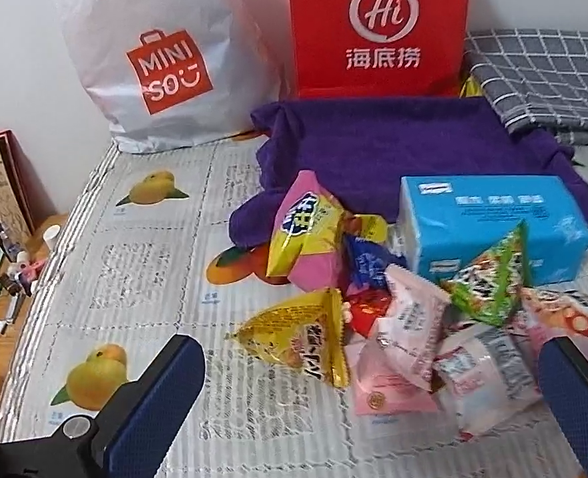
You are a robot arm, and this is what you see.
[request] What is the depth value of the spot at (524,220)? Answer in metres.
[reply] Somewhere near 0.264m.
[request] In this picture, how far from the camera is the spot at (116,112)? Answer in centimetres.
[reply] Its depth is about 48.0cm.
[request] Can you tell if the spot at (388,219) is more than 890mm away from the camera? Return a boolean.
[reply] False
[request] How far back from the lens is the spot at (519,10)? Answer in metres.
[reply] Approximately 0.514m.
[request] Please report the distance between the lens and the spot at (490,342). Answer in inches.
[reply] Close to 9.5in.
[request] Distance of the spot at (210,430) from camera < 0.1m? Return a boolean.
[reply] False
